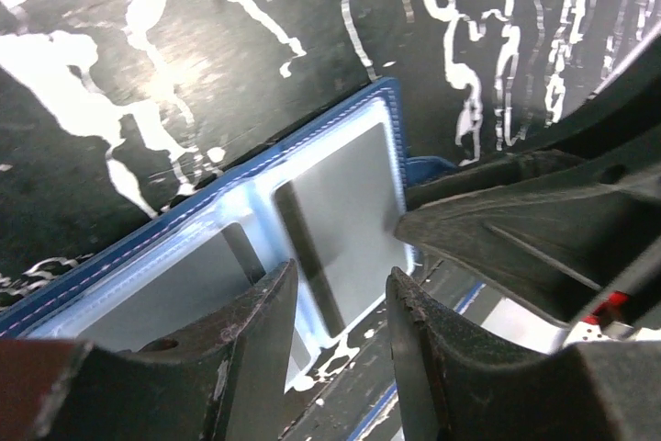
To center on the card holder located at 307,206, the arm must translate left.
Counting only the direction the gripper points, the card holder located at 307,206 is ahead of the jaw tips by 1.8 centimetres.
